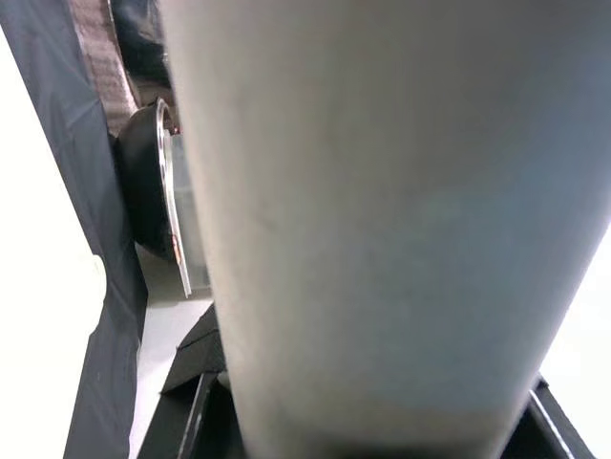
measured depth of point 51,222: 36 cm.
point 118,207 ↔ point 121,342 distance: 23 cm.
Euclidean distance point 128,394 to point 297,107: 73 cm.
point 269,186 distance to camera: 4 cm.
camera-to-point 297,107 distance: 4 cm.
